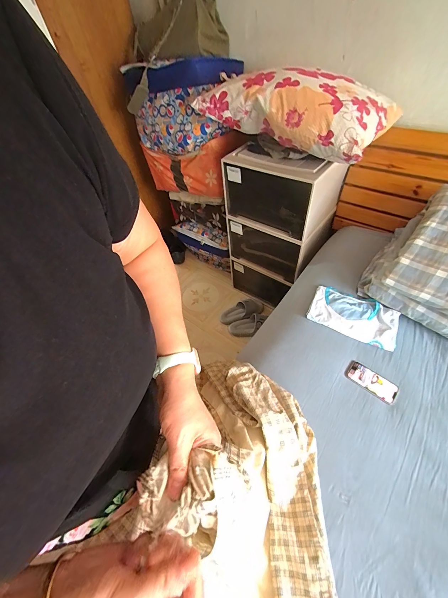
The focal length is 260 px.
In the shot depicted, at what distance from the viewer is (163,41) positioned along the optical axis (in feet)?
3.700

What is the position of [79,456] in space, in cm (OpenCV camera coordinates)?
(-11.8, 12.8, 21.0)

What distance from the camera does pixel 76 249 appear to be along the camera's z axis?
0.200 metres

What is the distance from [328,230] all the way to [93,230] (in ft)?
4.696

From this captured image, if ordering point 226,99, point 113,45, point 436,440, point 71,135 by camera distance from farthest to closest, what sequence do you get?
point 113,45
point 226,99
point 436,440
point 71,135

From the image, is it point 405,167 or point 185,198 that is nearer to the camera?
point 405,167

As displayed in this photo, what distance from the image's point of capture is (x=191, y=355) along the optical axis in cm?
34.7

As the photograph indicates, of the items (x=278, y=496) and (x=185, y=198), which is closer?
(x=278, y=496)

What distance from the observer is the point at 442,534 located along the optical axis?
0.596 m

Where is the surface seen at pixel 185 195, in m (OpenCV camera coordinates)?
(-0.237, -0.632, 1.563)

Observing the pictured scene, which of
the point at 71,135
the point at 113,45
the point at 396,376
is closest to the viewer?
the point at 71,135

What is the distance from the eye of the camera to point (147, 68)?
1173 mm

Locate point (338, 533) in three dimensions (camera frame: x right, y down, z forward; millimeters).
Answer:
(271, 556, 607)

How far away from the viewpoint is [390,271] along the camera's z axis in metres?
0.856

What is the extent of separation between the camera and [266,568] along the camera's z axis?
580 mm

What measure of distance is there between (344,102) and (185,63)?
2.397 ft

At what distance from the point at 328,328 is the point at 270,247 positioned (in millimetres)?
530

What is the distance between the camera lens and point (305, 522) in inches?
23.78

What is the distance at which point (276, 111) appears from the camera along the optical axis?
88.3 centimetres

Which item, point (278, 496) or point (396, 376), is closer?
point (278, 496)

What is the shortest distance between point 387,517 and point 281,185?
1.074m

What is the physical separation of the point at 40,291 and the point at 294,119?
0.961m

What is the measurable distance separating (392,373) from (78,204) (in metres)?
0.974
